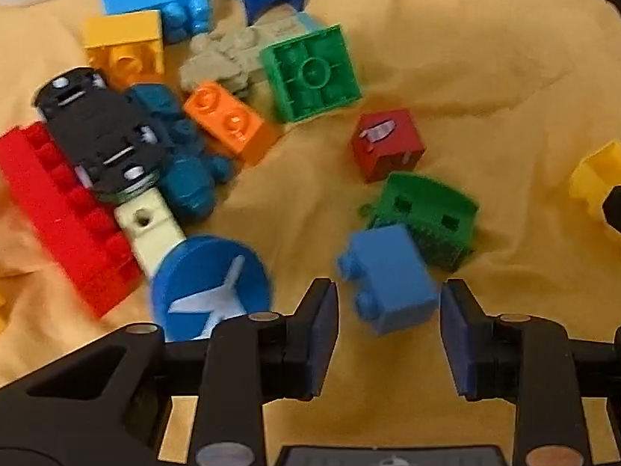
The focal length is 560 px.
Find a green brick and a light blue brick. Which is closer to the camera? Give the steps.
Green brick: pixel (425, 210), depth ≈ 19.4 cm
Light blue brick: pixel (389, 286), depth ≈ 16.2 cm
Depths: 16.2 < 19.4
Closer: light blue brick
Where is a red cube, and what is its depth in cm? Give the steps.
Pixel: (389, 143)
Opposite edges: (353, 154), (418, 130)
Apparent span = √((418 - 353)² + (154 - 130)²) = 69 px
Actual span ≈ 2.6 cm
Depth = focal length · actual span / apparent span = 560 · 2.6 / 69 = 21.1 cm
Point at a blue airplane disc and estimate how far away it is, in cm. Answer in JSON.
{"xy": [209, 293], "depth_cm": 15.1}
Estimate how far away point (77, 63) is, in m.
0.21
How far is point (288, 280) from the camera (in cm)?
17.4
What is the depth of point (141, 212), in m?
0.16
